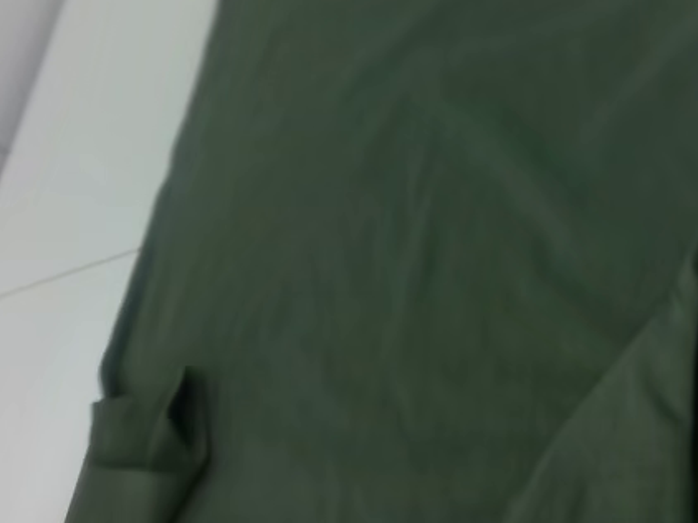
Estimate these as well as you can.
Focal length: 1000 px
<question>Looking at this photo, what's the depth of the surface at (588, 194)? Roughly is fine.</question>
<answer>43 cm</answer>
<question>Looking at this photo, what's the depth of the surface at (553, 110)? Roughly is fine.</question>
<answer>48 cm</answer>
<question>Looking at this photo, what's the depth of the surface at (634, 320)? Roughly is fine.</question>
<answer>39 cm</answer>
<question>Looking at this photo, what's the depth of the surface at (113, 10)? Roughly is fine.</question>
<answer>100 cm</answer>
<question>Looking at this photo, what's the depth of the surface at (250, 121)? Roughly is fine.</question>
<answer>69 cm</answer>
